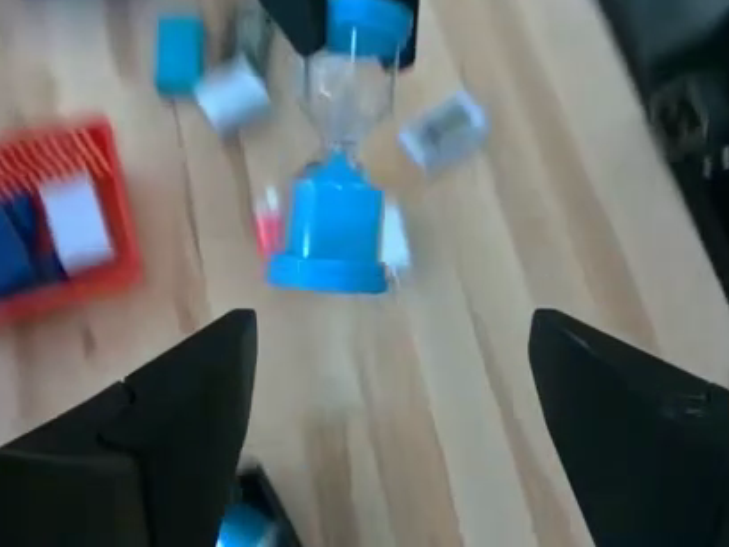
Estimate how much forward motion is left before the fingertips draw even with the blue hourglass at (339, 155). Approx. 93 mm.
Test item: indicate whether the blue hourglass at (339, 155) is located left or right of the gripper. Looks like left.
